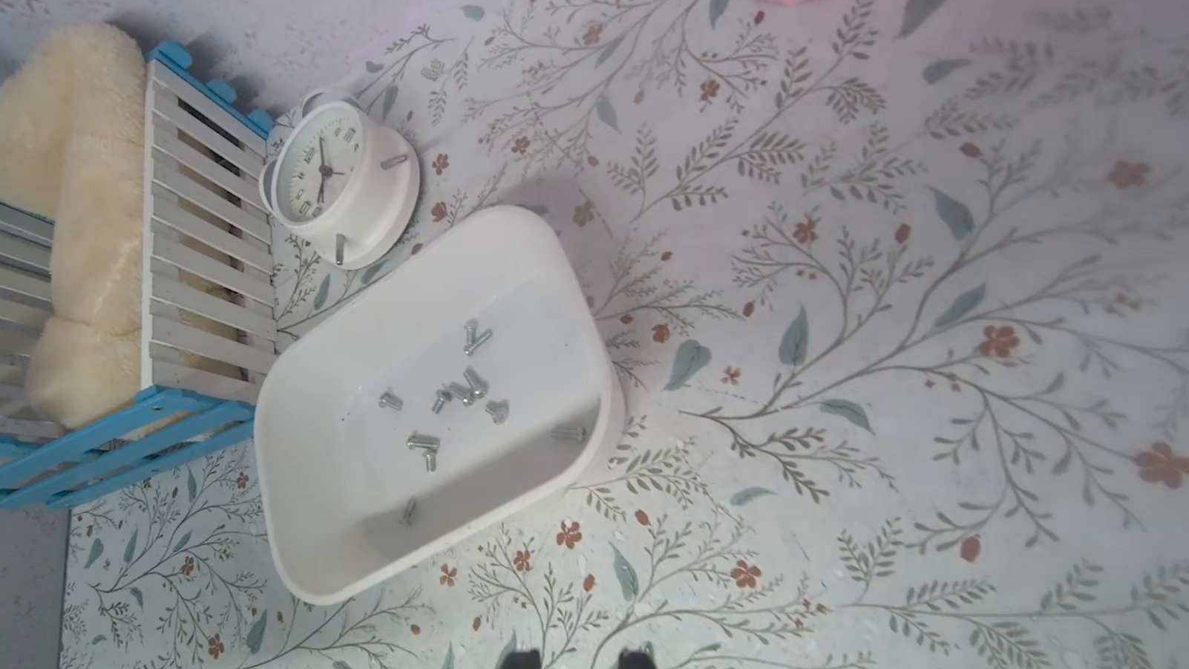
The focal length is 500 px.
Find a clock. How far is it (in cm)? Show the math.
Position in the image: (341, 174)
Endpoints: (285, 140), (406, 225)
Size in pixels = √((406 - 285)² + (225 - 140)²) = 148 px
Actual size ≈ 12.4 cm
Depth = focal length × actual size / size in pixels = 500 × 12.4 / 148 = 41.9 cm
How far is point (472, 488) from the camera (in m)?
0.344
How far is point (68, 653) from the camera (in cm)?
48.8
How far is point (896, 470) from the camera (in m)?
0.250
